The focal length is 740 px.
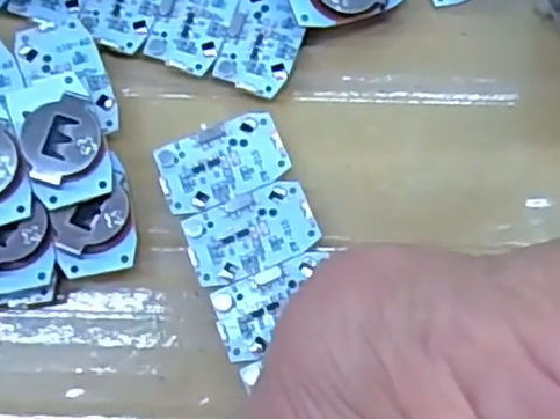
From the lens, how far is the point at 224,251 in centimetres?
17.1

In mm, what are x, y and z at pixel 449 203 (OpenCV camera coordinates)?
(41, -2, 175)

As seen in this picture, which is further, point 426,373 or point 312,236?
point 312,236

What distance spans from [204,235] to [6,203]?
44 mm

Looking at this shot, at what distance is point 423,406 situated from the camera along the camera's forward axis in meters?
0.087

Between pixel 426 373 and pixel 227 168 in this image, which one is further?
pixel 227 168

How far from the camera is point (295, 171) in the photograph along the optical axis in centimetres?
17.5

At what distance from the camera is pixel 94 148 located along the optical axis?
171mm

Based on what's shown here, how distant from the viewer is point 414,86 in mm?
181

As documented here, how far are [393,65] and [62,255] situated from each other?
0.297 feet

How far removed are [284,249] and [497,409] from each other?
0.289ft

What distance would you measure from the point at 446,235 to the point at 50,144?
93mm

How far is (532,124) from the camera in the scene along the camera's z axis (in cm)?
17.6

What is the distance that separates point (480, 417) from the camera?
0.088 meters

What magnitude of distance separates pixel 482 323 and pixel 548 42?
0.114m

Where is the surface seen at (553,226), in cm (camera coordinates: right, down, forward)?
(6.5, 0.4, 17.1)

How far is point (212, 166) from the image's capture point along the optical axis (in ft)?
0.575

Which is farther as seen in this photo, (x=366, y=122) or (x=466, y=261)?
(x=366, y=122)

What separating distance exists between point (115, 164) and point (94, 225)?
0.61 inches

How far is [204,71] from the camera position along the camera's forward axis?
18.3 centimetres

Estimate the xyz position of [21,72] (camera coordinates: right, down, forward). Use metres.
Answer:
(-0.060, -0.032, 0.178)
